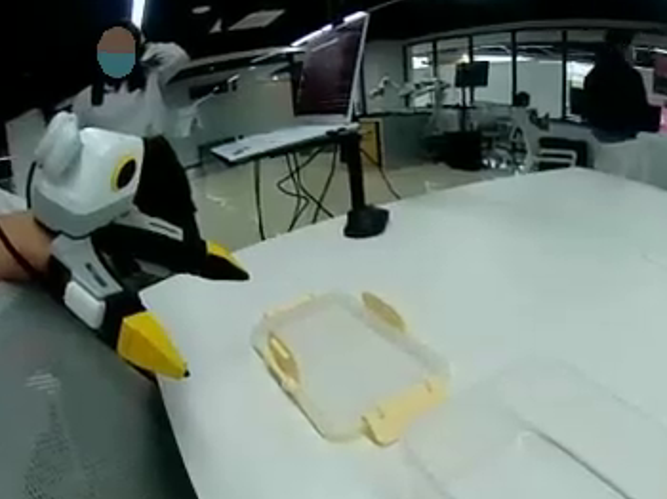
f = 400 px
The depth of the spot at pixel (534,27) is 3.53 m.
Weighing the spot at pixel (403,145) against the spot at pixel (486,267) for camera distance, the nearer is the spot at pixel (486,267).
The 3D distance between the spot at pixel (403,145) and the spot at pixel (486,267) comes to 3.65 m.
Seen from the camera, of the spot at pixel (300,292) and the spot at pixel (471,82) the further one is the spot at pixel (471,82).
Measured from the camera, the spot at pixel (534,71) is 3.68 m away.
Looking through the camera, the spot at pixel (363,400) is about 0.27 m away.
